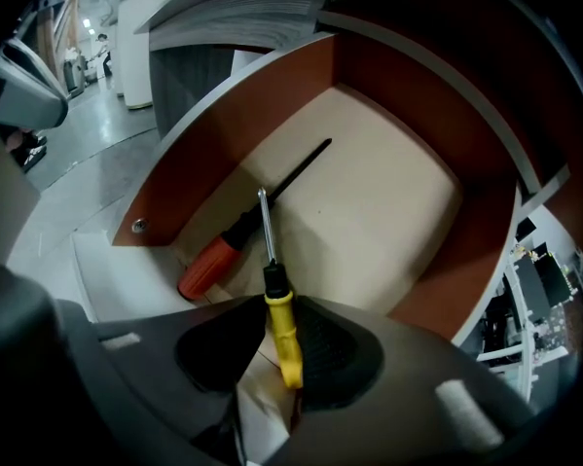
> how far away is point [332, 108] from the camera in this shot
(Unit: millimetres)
roughly 110 mm
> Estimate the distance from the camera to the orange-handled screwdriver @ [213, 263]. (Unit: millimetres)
roughly 97 mm
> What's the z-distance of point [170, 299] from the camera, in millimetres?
roughly 89 mm
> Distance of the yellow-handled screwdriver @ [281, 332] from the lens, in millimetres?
roughly 103 mm
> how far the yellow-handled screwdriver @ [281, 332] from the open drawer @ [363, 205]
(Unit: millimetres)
roughly 115 mm
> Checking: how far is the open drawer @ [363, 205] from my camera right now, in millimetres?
roughly 106 mm
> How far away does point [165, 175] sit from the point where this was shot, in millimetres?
roughly 71 mm
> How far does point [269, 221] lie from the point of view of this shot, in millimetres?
roughly 115 mm
